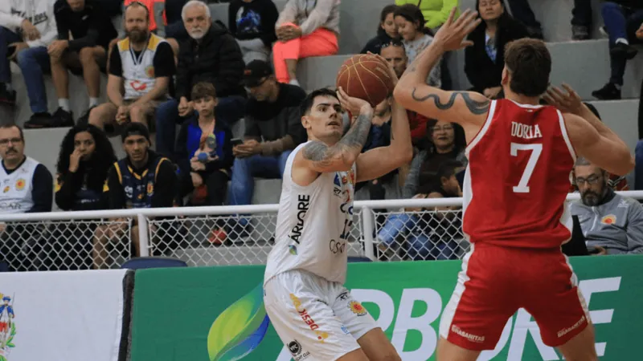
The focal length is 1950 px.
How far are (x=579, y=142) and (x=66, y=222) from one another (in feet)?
23.7

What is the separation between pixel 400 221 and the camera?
50.2 ft

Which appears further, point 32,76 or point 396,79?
point 32,76

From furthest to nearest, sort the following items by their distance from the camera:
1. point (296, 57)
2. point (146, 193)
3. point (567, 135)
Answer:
point (296, 57), point (146, 193), point (567, 135)

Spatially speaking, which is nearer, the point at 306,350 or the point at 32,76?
the point at 306,350

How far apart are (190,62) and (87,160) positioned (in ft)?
8.18

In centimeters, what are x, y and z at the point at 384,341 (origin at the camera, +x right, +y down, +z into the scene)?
(36, 92, 1116)

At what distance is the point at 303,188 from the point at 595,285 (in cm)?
352

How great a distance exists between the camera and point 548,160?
1014 cm

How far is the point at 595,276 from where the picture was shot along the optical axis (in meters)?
14.1

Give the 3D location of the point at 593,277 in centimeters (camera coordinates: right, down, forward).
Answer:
(197, 71, 1406)

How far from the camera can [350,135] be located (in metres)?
11.1

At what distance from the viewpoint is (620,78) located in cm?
1989

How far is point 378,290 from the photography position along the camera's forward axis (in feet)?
47.3

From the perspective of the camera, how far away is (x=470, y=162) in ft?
34.0

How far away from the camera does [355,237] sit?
15.8 meters

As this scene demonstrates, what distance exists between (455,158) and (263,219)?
2076 mm

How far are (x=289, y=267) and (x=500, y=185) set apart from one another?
159 centimetres

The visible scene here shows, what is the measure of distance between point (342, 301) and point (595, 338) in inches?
130

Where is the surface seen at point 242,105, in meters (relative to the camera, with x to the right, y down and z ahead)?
(-0.85, -0.80, 20.78)

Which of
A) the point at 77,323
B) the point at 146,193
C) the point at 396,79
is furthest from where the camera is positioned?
the point at 146,193

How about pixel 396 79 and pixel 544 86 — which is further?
pixel 396 79

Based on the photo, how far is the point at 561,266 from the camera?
33.1ft
